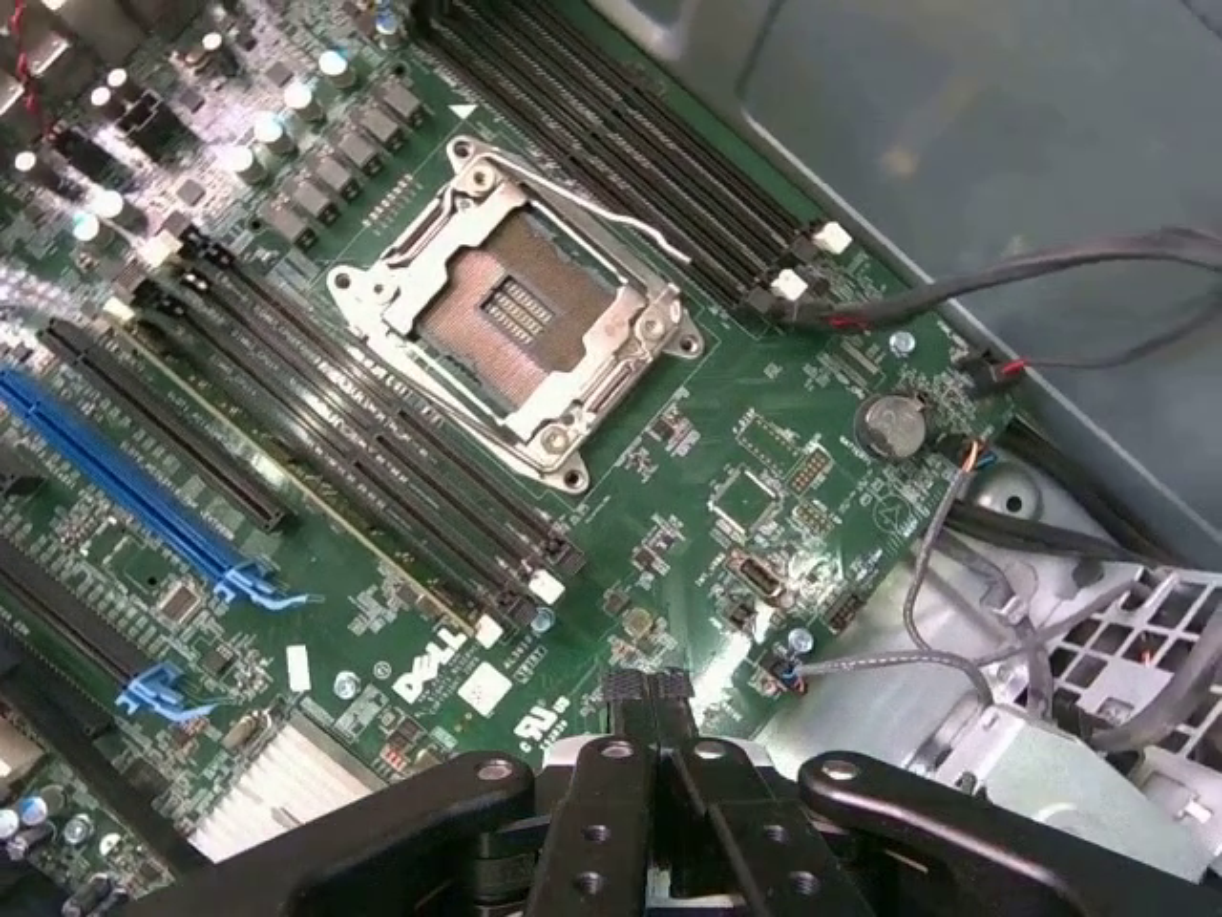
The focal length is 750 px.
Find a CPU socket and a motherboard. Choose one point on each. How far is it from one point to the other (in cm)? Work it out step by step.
CPU socket: pixel (510, 310), depth ≈ 23.5 cm
Motherboard: pixel (413, 425), depth ≈ 22.9 cm
Difference in the image plane ≈ 4.6 cm
Depth difference = 23.5 − 22.9 = 0.6 cm
Total distance = √(difference in the image plane² + depth difference²) = √(4.6² + 0.6²) = 4.6 cm
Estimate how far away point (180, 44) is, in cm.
23.3
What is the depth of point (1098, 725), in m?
0.19
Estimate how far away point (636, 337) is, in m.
0.23
